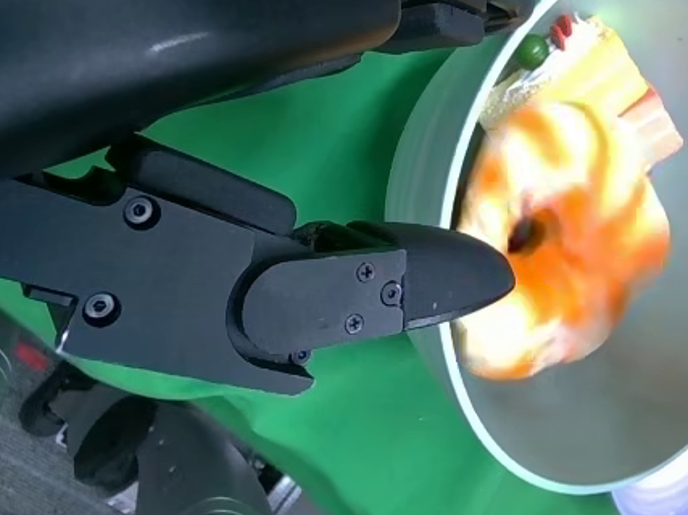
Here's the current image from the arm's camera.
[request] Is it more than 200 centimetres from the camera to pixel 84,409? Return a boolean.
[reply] false
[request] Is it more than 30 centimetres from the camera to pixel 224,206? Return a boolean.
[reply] false
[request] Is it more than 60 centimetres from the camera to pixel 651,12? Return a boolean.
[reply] false
